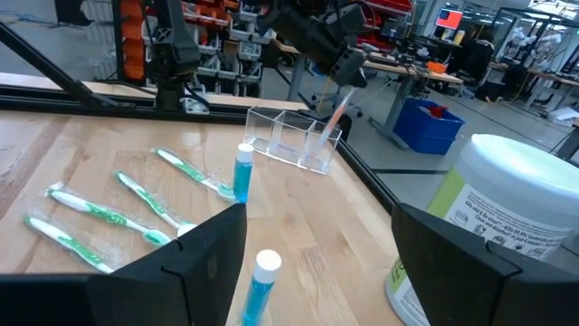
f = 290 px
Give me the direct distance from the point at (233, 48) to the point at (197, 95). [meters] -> About 1.68 meters
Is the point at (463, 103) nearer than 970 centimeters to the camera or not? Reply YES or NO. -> YES
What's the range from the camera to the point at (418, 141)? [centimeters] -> About 298 centimeters
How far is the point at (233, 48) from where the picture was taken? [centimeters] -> About 217 centimeters
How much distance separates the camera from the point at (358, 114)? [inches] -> About 139 inches
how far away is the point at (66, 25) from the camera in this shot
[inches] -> About 125 inches
